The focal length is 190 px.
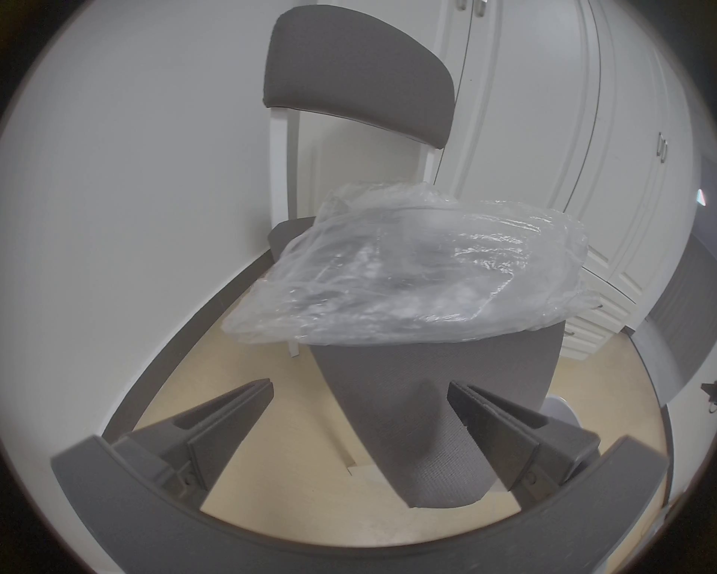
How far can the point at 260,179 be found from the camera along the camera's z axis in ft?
2.120

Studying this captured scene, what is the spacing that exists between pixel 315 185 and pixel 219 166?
1.036ft

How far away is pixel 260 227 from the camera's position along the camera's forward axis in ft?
2.469

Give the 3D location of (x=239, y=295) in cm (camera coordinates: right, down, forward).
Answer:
(-48.9, 3.2, 71.7)

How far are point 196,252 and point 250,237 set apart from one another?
0.835ft

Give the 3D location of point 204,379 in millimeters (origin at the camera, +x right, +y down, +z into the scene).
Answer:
(-465, 275, 449)

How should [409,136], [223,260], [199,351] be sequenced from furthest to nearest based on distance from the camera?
[223,260]
[199,351]
[409,136]

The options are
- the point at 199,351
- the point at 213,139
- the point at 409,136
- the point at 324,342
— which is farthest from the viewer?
the point at 199,351

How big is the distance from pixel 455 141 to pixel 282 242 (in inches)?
18.58

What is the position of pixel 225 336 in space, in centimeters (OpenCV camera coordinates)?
(-46.3, 16.8, 57.9)

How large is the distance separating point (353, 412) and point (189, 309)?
66.2 cm

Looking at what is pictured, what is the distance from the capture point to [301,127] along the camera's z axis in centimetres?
43.7

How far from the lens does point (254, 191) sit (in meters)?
0.638

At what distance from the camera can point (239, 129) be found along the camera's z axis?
1.491 ft

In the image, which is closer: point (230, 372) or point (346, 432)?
point (346, 432)

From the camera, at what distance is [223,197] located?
1.687 ft

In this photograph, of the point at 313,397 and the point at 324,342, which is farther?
the point at 313,397

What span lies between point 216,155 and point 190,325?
1.763ft

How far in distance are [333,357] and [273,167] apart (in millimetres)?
277

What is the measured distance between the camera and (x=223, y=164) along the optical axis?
46.2 centimetres

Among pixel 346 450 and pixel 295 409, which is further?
pixel 295 409

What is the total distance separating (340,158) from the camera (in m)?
0.471

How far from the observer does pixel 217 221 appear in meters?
0.522
